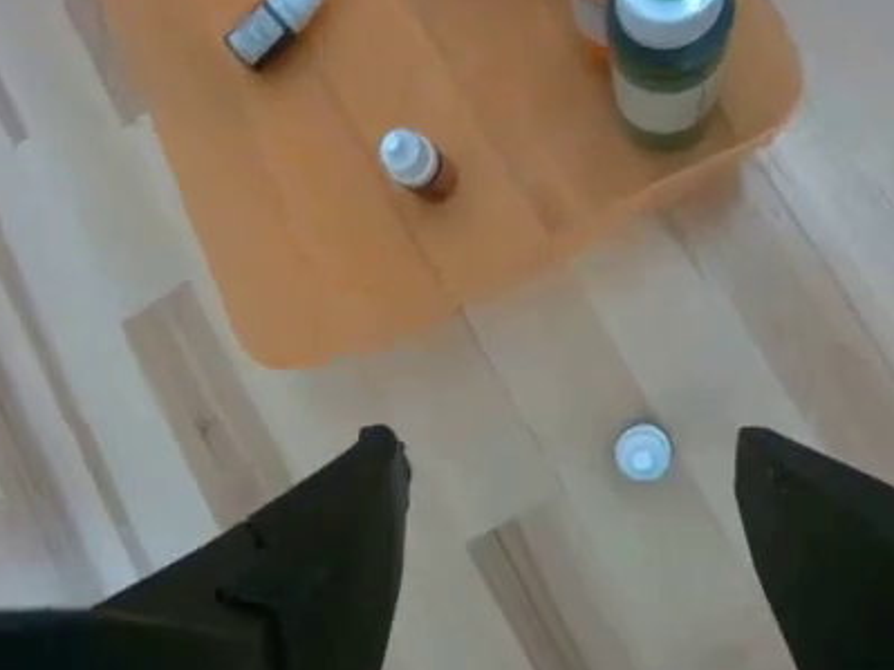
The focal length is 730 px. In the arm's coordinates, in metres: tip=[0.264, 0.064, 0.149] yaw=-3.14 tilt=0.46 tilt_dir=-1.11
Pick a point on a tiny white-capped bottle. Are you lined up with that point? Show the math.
Tiny white-capped bottle: pixel (281, 14)
Spot straight below the gripper: (630, 402)
Offset right in the image ≈ -0.133 m
Offset up in the image ≈ 0.151 m
Image right, in the arm's axes = (cos(yaw), sin(yaw)) = (cos(-3.14), sin(-3.14)) = (-1.000, -0.002)
Image up, in the arm's axes = (-sin(yaw), cos(yaw)) = (0.002, -1.000)
Move = offset right · image right + offset up · image up = -0.133 · (-1.000, -0.002) + 0.151 · (0.002, -1.000) = (0.133, -0.151) m
Goal = tip + move = (0.264, 0.064) + (0.133, -0.151) = (0.397, -0.087) m
Distance to move = √(0.133² + (-0.151)²) = 0.201 m
Lined up (within 0.02 m)? 0.201 ≥ 0.02, so no
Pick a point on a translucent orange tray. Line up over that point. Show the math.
Translucent orange tray: pixel (435, 52)
Spot straight below the gripper: (630, 402)
Offset right in the image ≈ -0.076 m
Offset up in the image ≈ 0.139 m
Image right, in the arm's axes = (cos(yaw), sin(yaw)) = (cos(-3.14), sin(-3.14)) = (-1.000, -0.002)
Image up, in the arm's axes = (-sin(yaw), cos(yaw)) = (0.002, -1.000)
Move = offset right · image right + offset up · image up = -0.076 · (-1.000, -0.002) + 0.139 · (0.002, -1.000) = (0.076, -0.139) m
Goal = tip + move = (0.264, 0.064) + (0.076, -0.139) = (0.340, -0.075) m
Distance to move = √(0.076² + (-0.139)²) = 0.158 m
Lined up already (within 0.02 m)? 0.158 ≥ 0.02, so no
